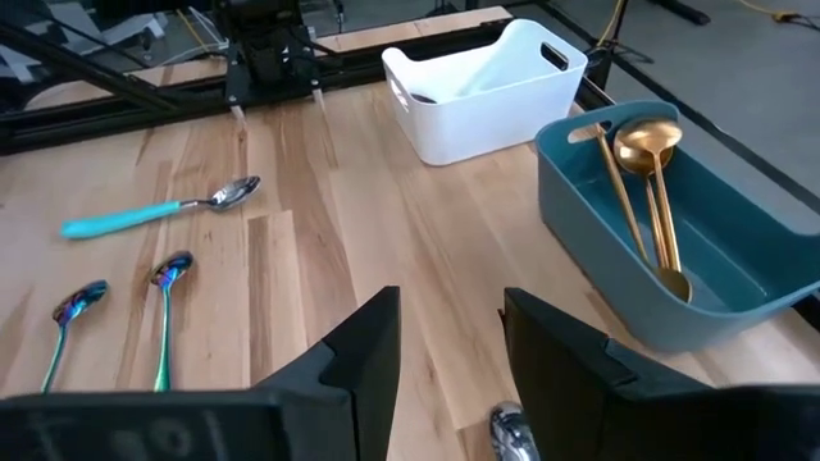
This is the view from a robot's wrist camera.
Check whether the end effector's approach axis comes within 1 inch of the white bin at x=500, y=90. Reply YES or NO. NO
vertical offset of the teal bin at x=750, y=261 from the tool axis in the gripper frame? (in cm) 8.3 centimeters down
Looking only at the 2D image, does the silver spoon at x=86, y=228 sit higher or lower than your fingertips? higher
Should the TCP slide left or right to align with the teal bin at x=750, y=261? right
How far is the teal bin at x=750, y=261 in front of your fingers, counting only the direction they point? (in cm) 20.2 centimeters
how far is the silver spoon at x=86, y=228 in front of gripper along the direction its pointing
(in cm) 28.1 centimeters
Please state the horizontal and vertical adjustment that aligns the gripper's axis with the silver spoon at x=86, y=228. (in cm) 33.7 centimeters to the left; 8.5 centimeters down
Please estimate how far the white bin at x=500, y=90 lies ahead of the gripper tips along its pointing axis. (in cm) 32.8 centimeters
